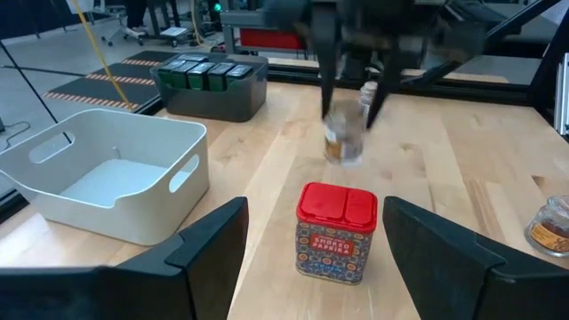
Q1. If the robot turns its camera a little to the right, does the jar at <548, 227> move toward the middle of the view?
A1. Yes

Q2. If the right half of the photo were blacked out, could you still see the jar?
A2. No

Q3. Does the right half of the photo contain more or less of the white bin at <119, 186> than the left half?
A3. Less

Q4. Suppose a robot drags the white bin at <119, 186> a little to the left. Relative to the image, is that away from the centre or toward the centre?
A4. Away from the centre

